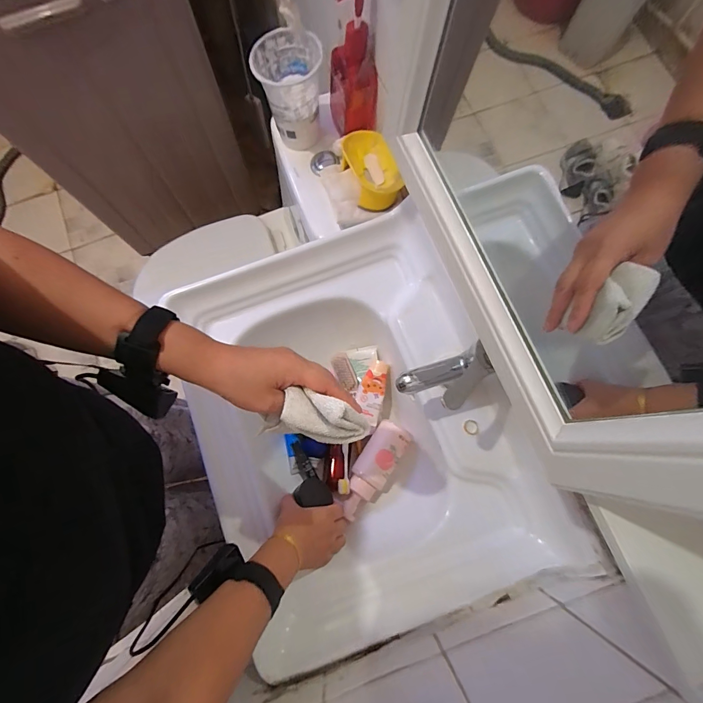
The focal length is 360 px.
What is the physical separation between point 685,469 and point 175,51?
1358 mm

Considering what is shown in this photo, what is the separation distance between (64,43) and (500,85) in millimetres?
1750

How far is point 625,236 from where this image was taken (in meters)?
0.383

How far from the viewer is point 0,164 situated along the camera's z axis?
1.683 meters

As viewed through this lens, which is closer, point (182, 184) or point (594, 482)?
point (594, 482)

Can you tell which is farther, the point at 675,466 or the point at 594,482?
the point at 594,482

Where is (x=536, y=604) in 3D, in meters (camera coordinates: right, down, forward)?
(0.233, 0.324, 0.465)

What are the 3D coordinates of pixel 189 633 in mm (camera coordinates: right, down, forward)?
(-151, 262, 317)

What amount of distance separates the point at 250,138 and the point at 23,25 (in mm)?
1122

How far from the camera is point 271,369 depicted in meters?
0.338

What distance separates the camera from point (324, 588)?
52.7 cm

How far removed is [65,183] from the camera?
3.262 ft

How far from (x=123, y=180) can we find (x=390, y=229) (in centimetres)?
89.9

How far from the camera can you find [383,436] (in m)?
0.658

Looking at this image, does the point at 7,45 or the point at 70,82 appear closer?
the point at 7,45

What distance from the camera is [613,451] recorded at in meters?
0.215

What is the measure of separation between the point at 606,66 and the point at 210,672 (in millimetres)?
2542

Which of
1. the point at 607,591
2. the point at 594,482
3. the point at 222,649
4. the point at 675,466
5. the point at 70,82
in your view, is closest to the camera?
the point at 675,466

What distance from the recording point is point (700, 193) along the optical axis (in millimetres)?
447

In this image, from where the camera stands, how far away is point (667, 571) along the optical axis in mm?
268

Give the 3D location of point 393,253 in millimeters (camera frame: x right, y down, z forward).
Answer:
(71, -171, 658)

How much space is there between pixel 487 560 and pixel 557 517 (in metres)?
0.115

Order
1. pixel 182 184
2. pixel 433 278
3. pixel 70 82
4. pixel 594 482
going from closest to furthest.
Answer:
pixel 594 482
pixel 433 278
pixel 70 82
pixel 182 184
